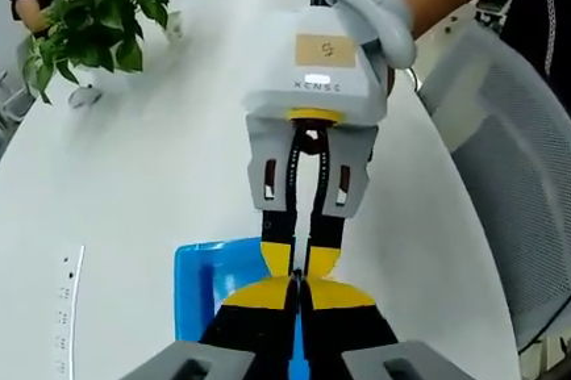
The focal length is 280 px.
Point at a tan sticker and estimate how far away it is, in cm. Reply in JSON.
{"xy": [333, 51], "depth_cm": 11.1}
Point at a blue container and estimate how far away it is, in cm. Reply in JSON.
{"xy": [209, 270], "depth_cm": 29.6}
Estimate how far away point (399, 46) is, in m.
0.11
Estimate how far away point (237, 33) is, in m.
0.67
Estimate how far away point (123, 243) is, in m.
0.33
